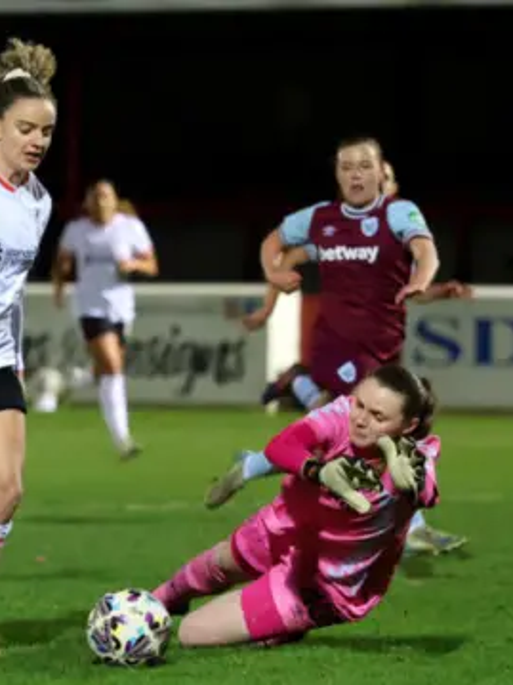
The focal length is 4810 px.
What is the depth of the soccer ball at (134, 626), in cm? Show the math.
Opposite edges: (85, 626), (172, 626)
Actual span ≈ 29.1 cm
Apparent span = 172 - 85 = 87 px
Depth = focal length × actual span / apparent span = 4810 × 29.1 / 87 = 1608.9 cm
